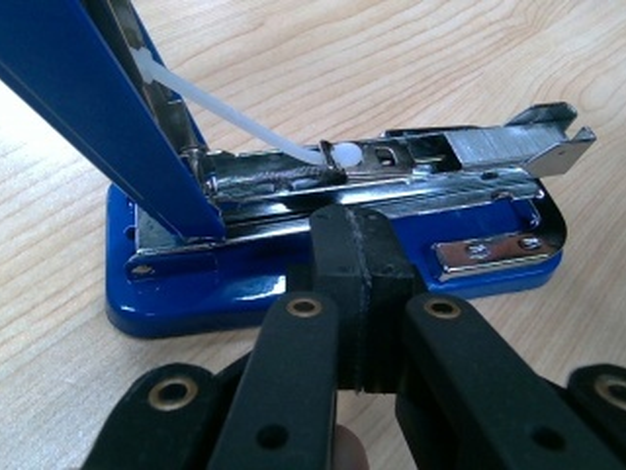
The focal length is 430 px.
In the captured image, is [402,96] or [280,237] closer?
[280,237]

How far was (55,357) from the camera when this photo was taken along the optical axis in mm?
100

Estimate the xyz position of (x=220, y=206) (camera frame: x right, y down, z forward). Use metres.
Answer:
(-0.022, -0.007, 0.100)

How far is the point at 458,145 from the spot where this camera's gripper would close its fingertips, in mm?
41

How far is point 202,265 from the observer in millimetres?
106

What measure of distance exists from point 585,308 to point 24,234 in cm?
16.8

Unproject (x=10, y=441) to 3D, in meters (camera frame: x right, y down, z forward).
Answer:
(-0.065, 0.044, 0.089)

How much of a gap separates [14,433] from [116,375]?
0.89 inches

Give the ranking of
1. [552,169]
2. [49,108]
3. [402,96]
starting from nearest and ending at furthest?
1. [49,108]
2. [552,169]
3. [402,96]

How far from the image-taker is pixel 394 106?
0.175 meters

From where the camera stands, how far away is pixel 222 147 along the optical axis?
147 mm

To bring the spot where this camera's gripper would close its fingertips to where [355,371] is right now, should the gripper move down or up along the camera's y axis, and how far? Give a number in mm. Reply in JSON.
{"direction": "down", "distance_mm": 20}

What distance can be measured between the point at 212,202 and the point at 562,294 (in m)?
0.111

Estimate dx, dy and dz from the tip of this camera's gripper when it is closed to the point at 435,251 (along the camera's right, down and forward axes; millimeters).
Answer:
(26, 3, 6)

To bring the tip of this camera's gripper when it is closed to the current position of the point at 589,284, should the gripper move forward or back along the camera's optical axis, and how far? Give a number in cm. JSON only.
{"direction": "forward", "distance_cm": 2.6}

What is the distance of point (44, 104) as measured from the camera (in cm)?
5.9

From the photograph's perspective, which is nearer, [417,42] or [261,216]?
[261,216]

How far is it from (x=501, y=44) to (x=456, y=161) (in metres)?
0.143

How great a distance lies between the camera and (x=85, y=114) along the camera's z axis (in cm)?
6.2

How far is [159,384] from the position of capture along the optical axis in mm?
44

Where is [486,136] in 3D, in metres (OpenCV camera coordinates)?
(0.047, -0.027, 0.116)

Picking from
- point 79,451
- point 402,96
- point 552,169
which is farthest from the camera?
point 402,96

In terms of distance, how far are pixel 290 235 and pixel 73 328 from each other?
5.9 centimetres

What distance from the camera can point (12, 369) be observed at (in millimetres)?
97

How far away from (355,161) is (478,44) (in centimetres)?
15.2

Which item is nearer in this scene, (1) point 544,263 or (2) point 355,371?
(2) point 355,371

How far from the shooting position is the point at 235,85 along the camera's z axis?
0.167 meters
